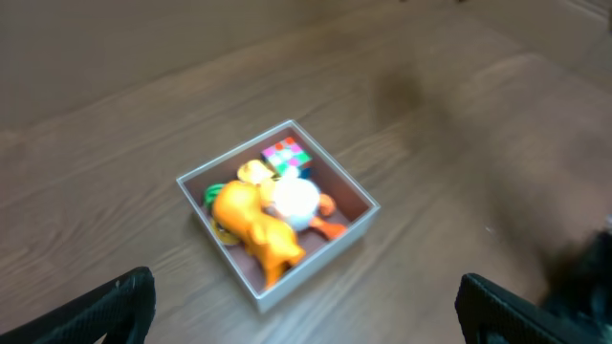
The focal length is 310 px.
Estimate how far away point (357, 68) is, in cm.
71.1
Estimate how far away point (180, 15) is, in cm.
58.8
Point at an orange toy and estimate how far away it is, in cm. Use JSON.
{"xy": [266, 234], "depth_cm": 38.1}
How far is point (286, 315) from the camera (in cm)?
40.7
